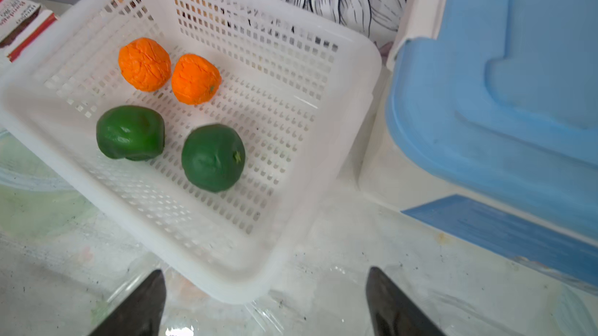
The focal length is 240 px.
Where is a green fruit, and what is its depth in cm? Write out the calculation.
Position in the image: (213, 155)
Edges: (183, 148), (243, 165)
Apparent size = √((243 − 183)² + (165 − 148)²) = 62 px
Real size ≈ 6.7 cm
Distance = focal length × real size / apparent size = 240 × 6.7 / 62 = 25.9 cm
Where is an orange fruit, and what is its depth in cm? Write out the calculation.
Position in the image: (143, 56)
Edges: (124, 77), (167, 52)
Apparent size = √((167 − 124)² + (77 − 52)²) = 50 px
Real size ≈ 6.5 cm
Distance = focal length × real size / apparent size = 240 × 6.5 / 50 = 31.2 cm
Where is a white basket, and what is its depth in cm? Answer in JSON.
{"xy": [298, 67], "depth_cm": 32.4}
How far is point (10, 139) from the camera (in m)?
0.358
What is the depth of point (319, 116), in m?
0.344
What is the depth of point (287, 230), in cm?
19.3
